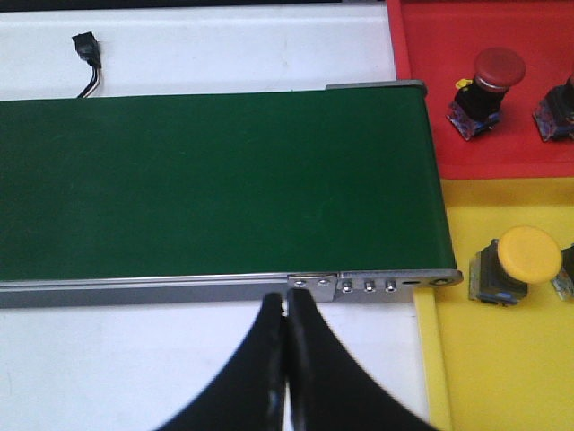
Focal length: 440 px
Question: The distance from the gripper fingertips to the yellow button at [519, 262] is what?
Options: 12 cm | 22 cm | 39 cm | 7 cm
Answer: 22 cm

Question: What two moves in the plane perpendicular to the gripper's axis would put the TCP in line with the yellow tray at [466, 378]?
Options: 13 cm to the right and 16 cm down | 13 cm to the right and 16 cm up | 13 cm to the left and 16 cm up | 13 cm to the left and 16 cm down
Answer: 13 cm to the right and 16 cm down

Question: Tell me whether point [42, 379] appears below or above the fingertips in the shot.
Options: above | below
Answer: below

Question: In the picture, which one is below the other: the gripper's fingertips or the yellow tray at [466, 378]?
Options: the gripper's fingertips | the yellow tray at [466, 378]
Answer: the yellow tray at [466, 378]

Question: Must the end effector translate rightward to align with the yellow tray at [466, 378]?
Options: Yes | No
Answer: Yes

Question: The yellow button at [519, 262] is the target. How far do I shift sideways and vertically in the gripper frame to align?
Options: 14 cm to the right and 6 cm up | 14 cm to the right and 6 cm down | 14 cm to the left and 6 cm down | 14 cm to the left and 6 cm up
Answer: 14 cm to the right and 6 cm down

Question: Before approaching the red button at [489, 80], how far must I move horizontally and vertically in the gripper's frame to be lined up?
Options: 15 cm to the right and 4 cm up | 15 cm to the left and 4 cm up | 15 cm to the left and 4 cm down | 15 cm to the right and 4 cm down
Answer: 15 cm to the right and 4 cm up

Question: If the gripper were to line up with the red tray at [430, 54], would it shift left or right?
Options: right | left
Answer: right

